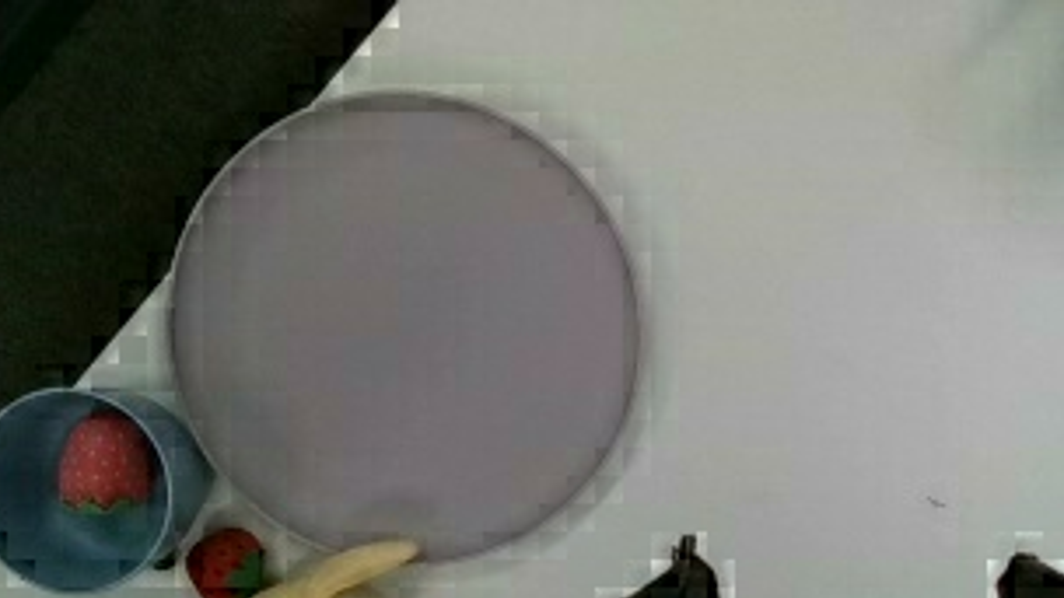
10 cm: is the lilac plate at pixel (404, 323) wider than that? Yep
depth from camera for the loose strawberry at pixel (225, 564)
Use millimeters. 530 mm.
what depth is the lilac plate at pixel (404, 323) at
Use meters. Depth: 0.540 m.
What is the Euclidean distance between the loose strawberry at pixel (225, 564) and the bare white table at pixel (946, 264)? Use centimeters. I'd say 39.2 cm.
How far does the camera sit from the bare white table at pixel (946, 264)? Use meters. 0.559 m.
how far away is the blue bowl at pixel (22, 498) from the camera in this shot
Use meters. The depth is 0.518 m.
